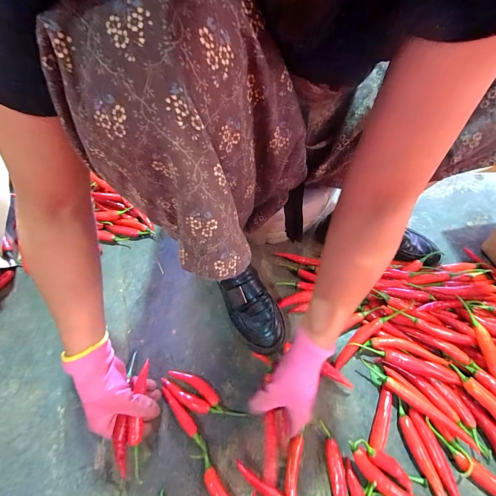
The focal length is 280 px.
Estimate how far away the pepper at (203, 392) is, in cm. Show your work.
Edge pixels: (176, 370), (238, 416)
Actual size ~ 12.3 cm
Size in the image = sqrt((238 - 176)**2 + (416 - 370)**2) = 77 px
Depth = focal length * actual size / size in the image = 280 * 12.3 / 77 = 44.7 cm
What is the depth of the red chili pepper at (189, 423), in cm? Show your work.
Edge pixels: (164, 386), (210, 466)
Actual size ~ 14.1 cm
Size in the image = sqrt((210 - 164)**2 + (466 - 386)**2) = 92 px
Depth = focal length * actual size / size in the image = 280 * 14.1 / 92 = 42.9 cm
